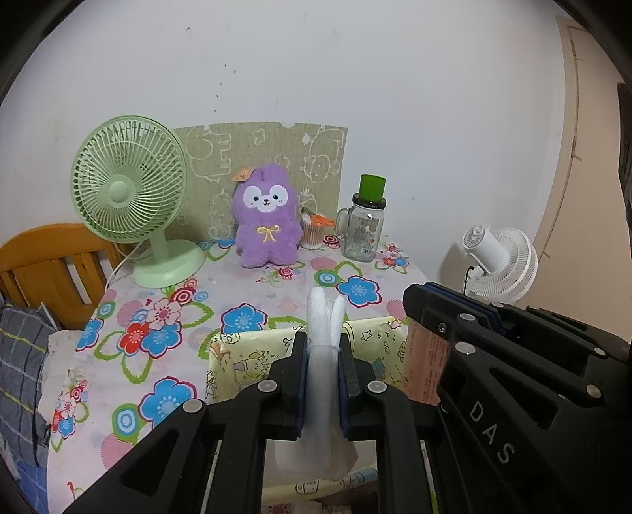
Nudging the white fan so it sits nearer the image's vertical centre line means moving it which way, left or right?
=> Left.
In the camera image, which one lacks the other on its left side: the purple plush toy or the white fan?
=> The purple plush toy.
